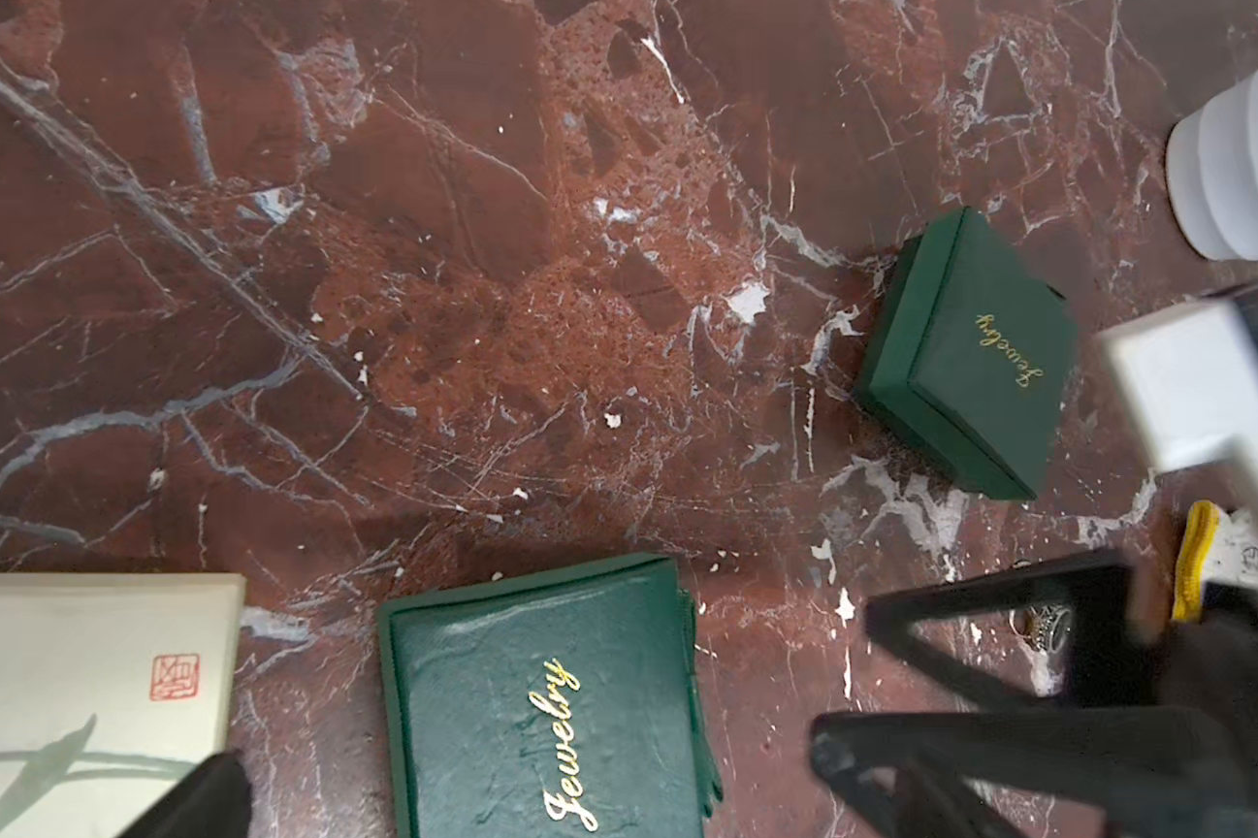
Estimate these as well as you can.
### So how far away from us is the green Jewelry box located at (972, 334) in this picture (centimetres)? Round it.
26

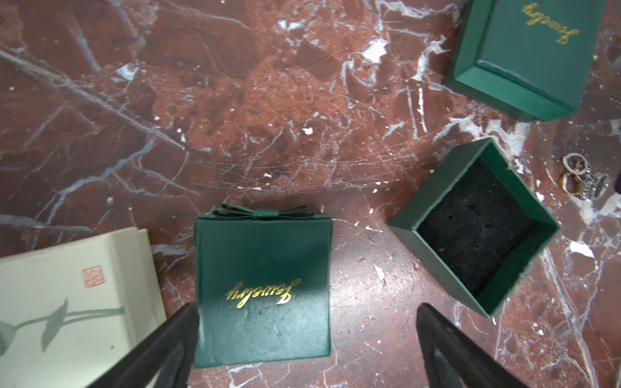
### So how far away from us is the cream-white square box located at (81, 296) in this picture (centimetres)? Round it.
11

